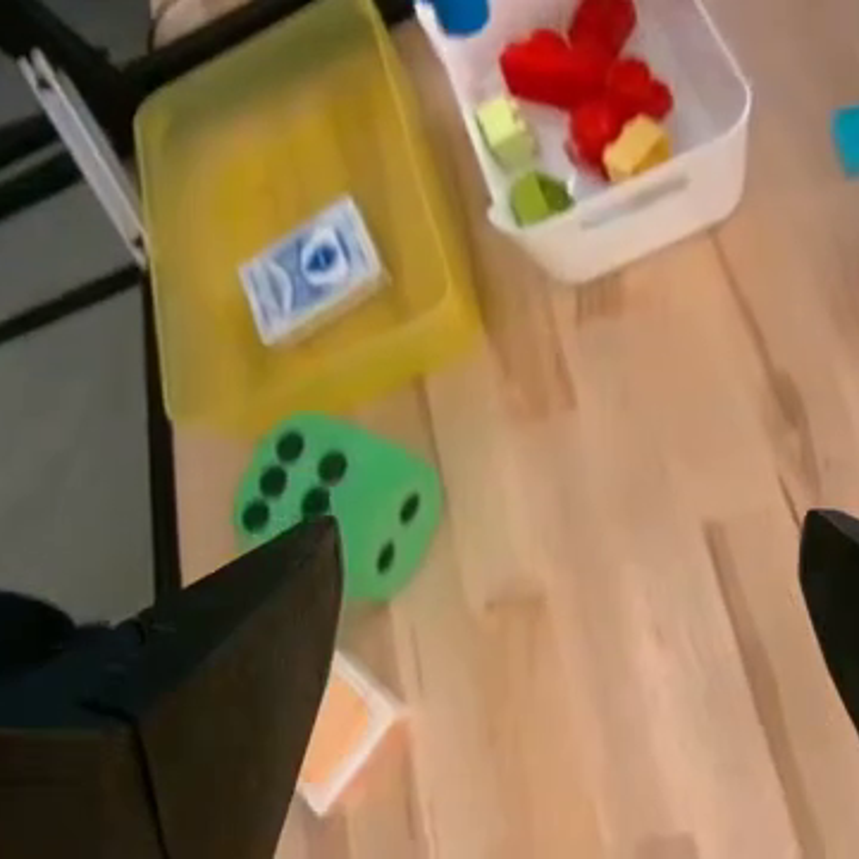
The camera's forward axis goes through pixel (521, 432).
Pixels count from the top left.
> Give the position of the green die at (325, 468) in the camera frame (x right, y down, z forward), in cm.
(-9.4, 2.2, 38.6)
